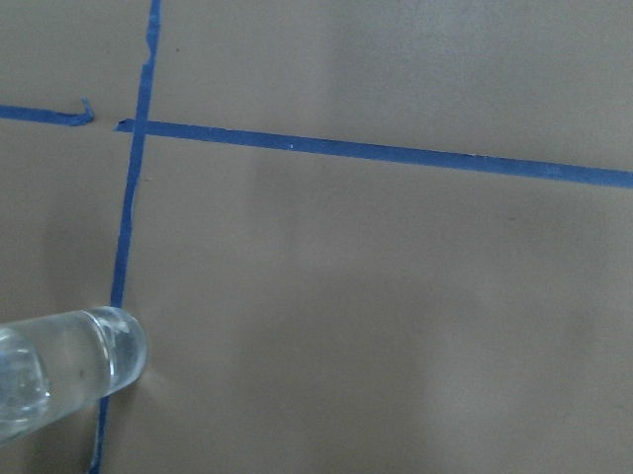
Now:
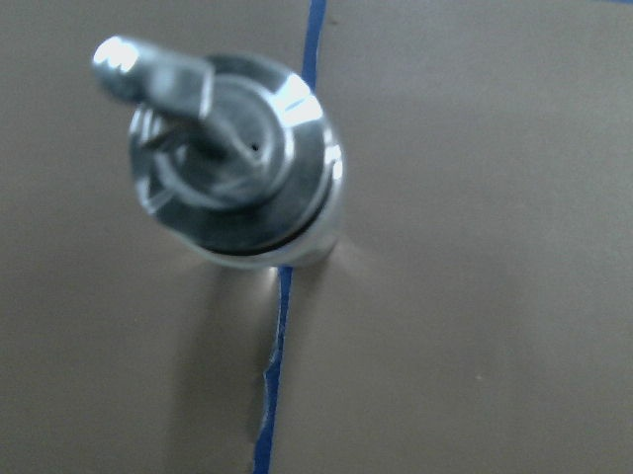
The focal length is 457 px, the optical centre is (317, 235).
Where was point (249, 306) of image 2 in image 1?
[76, 416]
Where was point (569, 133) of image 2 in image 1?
[343, 284]
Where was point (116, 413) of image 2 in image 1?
out of view
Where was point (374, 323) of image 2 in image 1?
[172, 440]
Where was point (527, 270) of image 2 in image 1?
[301, 405]
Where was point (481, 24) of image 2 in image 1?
[270, 181]
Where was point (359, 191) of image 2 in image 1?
[163, 326]
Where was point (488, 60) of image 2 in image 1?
[274, 215]
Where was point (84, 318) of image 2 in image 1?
out of view
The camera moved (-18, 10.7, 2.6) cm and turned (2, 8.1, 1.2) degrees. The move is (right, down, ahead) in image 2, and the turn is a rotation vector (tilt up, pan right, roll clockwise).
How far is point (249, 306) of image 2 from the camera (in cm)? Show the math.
Same point in image 1: (76, 416)
Lens distortion: small
Corrected for the turn = (76, 416) rotated by (-2, -8.1, -1.2) degrees = (-14, 459)
Parallax in x = -14 − 249 = -263 px
Pixels from centre = -14 − 317 = -331 px
Depth = (focal length × move right − pixels from centre × move ahead) / parallax = (457 × (-18) − (-331) × 2.6) / (-263) = (-8226 − (-860.6)) / (-263) = -7365.4 / (-263) = 28.0 cm
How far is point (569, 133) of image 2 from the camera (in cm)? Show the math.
Same point in image 1: (343, 284)
Lens distortion: small
Corrected for the turn = (343, 284) rotated by (-2, -8.1, -1.2) degrees = (279, 300)
Parallax in x = 279 − 569 = -290 px
Pixels from centre = 279 − 317 = -38 px
Depth = (focal length × move right − pixels from centre × move ahead) / parallax = (457 × (-18) − (-38) × 2.6) / (-290) = (-8226 − (-98.8)) / (-290) = -8127.2 / (-290) = 28.0 cm
